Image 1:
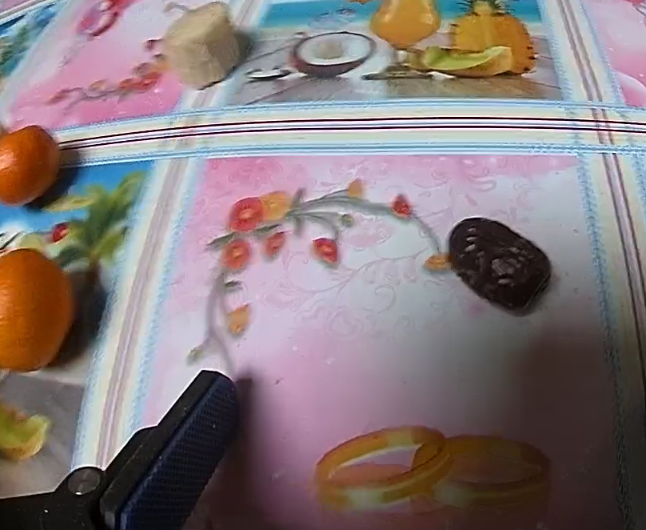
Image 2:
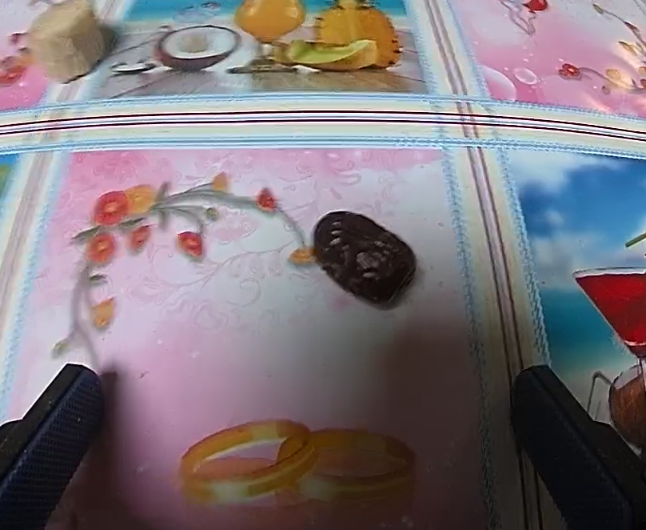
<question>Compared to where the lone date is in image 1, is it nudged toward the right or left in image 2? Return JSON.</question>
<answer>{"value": "left"}</answer>
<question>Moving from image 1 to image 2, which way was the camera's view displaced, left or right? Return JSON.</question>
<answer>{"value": "right"}</answer>
